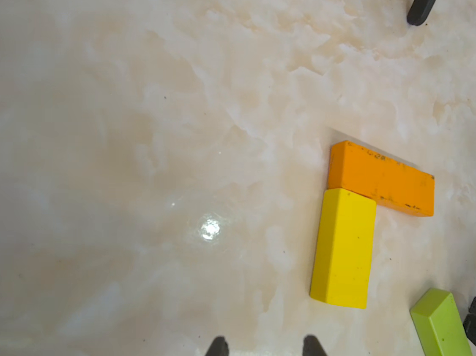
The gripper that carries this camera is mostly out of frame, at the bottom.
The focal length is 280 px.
Prompt: teleop check: sideways distance from claw to the yellow block seen at (x=343, y=249) (centimetres)?
Response: Right by 4.2 centimetres

Prompt: Give the along-axis distance from the fingertip plane to the yellow block seen at (x=343, y=249). Answer in centimetres.
Response: 6.5 centimetres

